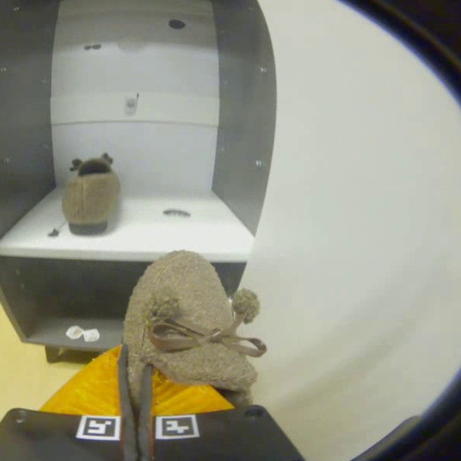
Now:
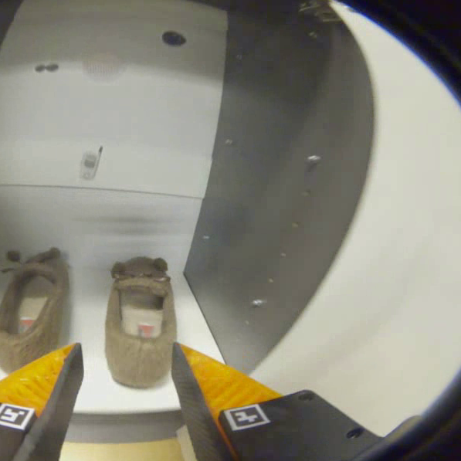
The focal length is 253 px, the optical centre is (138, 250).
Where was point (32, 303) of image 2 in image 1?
[90, 186]
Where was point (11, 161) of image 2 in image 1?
[73, 107]
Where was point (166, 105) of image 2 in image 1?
[179, 65]
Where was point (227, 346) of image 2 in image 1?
[248, 215]
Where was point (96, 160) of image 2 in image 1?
[135, 102]
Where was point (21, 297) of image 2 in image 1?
[81, 183]
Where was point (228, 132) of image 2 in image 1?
[224, 78]
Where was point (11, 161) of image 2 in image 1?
[72, 106]
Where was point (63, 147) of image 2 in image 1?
[111, 95]
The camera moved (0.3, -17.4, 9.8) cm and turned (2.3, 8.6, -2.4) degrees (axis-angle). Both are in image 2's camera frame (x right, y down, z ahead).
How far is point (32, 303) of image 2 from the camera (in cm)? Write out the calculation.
In image 1: (90, 186)
Lens distortion: too large to triangulate
Depth ≈ 27.6 cm
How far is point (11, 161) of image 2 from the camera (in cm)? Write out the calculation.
In image 1: (72, 106)
Lens distortion: too large to triangulate
Depth ≈ 31.5 cm
